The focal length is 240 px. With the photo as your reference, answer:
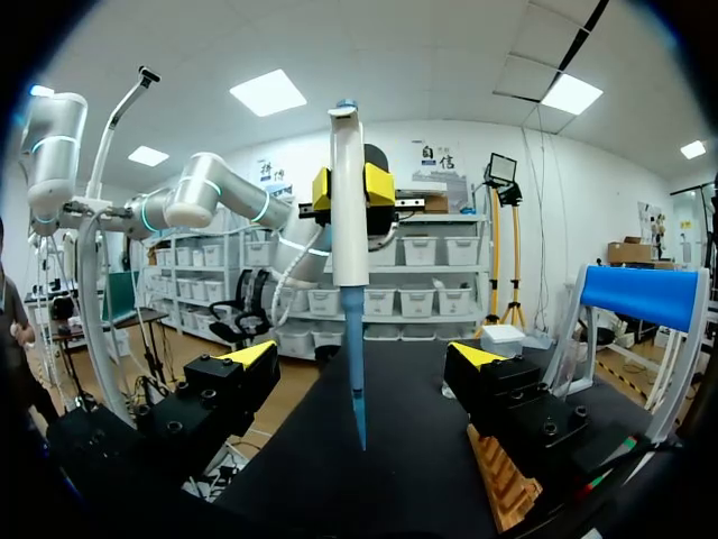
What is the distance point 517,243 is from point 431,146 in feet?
4.542

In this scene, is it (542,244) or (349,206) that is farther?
(542,244)

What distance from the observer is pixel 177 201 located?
40.7 centimetres

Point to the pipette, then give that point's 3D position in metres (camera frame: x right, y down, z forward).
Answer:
[347, 202], at (-0.011, -0.039, 0.153)

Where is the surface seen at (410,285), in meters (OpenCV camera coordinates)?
(0.427, 0.216, 2.151)

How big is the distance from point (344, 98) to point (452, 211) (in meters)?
1.619

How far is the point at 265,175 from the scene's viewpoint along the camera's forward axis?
271.9cm

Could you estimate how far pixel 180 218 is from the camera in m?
0.420

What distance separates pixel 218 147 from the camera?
8.725 ft

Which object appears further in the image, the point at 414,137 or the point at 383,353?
the point at 414,137

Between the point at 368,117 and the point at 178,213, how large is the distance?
2.527m

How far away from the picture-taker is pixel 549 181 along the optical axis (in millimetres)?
2063

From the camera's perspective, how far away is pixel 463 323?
208.5 cm

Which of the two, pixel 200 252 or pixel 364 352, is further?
pixel 200 252

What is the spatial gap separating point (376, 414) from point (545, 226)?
2.758 m

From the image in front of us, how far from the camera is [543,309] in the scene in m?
2.083

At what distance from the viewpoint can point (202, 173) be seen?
434mm

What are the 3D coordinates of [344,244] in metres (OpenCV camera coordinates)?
(-0.012, -0.012, 0.154)
